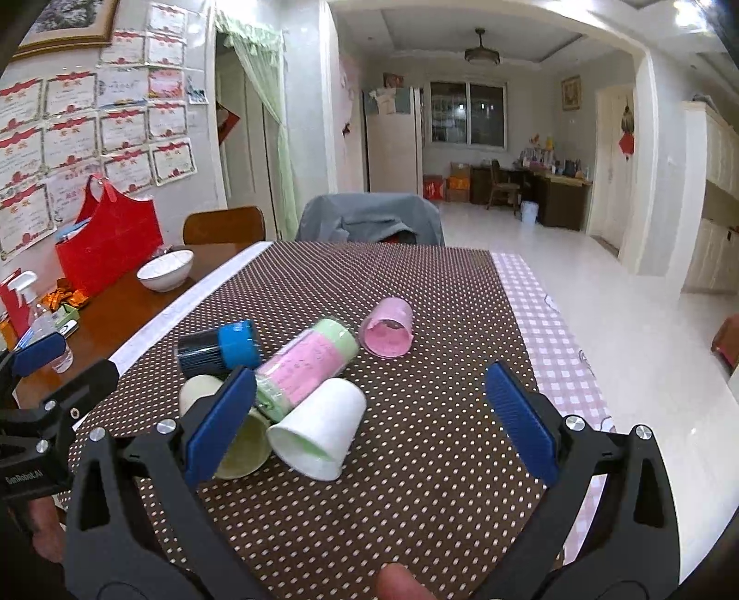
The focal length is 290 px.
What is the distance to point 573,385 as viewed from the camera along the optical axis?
28.8 cm

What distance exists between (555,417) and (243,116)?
8.731ft

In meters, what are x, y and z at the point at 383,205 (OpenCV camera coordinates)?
(0.044, -0.282, 0.967)

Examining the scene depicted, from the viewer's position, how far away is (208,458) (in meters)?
0.065

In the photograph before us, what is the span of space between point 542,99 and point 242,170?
485.4cm

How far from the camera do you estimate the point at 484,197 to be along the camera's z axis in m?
4.201

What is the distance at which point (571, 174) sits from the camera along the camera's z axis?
3.029 m

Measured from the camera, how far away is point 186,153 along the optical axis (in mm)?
1131

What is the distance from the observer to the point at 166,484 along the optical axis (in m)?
0.041

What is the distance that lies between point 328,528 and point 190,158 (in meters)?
1.603

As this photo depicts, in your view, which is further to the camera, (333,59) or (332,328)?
(333,59)

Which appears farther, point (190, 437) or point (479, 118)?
point (479, 118)

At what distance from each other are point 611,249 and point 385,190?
3224 millimetres

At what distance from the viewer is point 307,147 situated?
2.173 meters

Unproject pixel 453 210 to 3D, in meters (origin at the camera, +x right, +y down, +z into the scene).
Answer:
(1.235, -1.134, 4.034)

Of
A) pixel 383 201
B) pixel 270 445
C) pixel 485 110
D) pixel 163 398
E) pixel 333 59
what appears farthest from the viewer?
pixel 485 110

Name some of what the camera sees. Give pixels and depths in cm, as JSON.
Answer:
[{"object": "tumbler", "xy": [304, 366], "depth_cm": 28.4}, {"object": "pale green cup", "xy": [240, 443], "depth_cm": 23.9}, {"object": "white cup", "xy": [320, 426], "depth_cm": 21.2}]

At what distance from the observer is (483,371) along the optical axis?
0.335 meters
